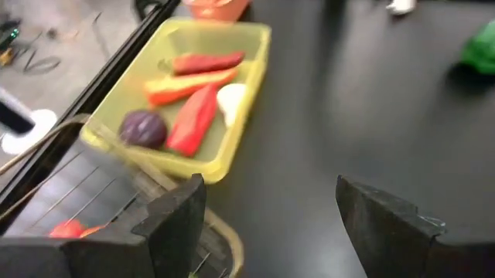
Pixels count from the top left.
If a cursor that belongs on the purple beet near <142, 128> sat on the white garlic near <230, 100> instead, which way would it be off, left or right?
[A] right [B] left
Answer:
A
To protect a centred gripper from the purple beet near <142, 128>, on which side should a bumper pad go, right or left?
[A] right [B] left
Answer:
B
